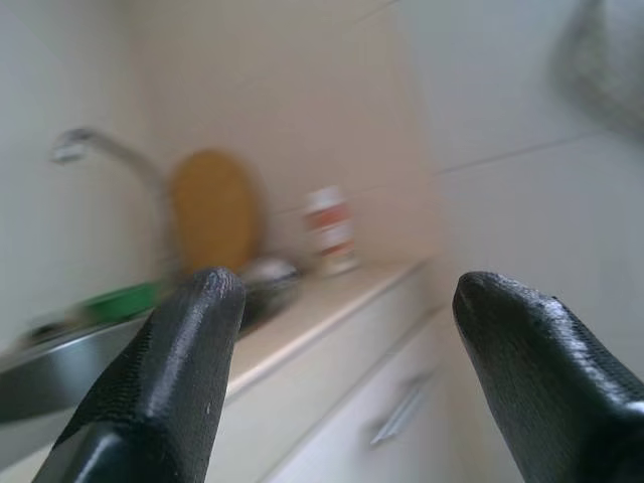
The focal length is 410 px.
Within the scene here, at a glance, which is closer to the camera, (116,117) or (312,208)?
(312,208)

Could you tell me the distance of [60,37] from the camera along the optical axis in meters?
0.784

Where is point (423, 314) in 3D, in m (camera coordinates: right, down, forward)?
(0.139, 0.105, 0.581)

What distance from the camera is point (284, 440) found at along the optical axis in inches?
13.74

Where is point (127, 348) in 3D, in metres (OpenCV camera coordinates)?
(-0.033, 0.018, 0.067)

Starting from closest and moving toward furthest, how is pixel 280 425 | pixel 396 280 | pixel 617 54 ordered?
pixel 280 425 < pixel 617 54 < pixel 396 280

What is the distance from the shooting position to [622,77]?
41.6 cm

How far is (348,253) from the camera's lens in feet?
2.182

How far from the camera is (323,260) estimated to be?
658 millimetres

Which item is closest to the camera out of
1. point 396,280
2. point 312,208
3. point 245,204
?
point 396,280

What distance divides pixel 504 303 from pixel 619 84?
1.529 feet

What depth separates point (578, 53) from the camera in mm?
427

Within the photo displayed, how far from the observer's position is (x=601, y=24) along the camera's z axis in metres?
0.418

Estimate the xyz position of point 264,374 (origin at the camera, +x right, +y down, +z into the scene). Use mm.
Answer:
(-51, 112, 342)

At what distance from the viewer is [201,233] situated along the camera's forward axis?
815 millimetres

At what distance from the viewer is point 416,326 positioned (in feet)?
1.837

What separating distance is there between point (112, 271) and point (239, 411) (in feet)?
1.981

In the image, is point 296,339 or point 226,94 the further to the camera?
point 226,94

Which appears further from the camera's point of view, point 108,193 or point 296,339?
point 108,193

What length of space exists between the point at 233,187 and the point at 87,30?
43.8cm

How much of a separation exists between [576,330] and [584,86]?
468mm

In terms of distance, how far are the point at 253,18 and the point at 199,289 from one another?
80.6 cm

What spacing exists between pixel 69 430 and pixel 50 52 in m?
0.946
